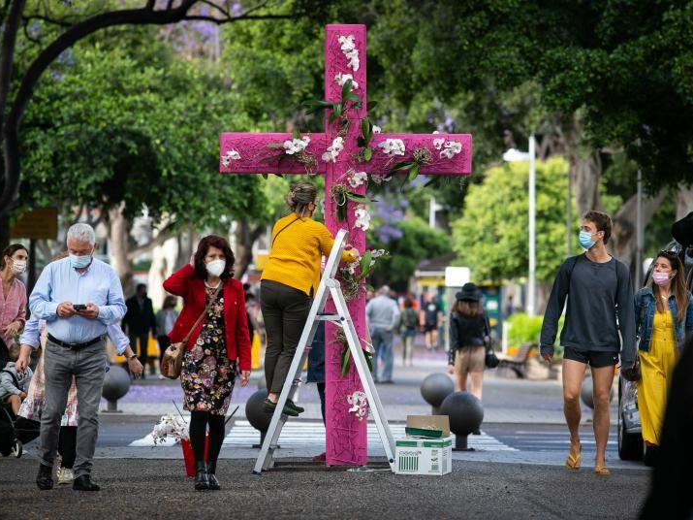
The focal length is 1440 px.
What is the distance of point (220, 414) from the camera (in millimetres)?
9343

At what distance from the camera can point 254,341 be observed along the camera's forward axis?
1297 inches

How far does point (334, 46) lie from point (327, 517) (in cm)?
413

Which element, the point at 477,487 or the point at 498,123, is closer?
the point at 477,487

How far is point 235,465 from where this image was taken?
37.0 ft

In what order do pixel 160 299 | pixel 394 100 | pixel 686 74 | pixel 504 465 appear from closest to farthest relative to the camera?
pixel 504 465 → pixel 686 74 → pixel 394 100 → pixel 160 299

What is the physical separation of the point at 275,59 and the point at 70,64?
14.6 ft

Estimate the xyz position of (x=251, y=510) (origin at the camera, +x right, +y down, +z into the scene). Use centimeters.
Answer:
(-54, 141, 811)

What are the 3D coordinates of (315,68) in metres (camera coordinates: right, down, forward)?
(-0.65, -3.98, 29.93)

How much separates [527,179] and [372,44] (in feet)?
121

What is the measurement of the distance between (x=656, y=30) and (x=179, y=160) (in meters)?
13.3

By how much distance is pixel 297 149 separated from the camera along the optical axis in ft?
34.9

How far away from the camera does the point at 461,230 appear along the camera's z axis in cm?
6633

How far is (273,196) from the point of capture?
49.1 meters

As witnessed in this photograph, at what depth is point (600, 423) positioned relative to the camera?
11.1 metres

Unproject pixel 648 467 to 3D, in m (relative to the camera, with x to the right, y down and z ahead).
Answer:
(2.55, 1.74, 12.10)

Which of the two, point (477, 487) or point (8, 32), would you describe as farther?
point (8, 32)

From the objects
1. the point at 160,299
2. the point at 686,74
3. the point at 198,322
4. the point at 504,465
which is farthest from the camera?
the point at 160,299

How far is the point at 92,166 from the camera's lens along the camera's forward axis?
1168 inches

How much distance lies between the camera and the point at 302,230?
10206 mm

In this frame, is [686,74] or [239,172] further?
[686,74]

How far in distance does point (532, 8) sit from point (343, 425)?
462 inches

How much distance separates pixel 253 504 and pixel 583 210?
26237 millimetres
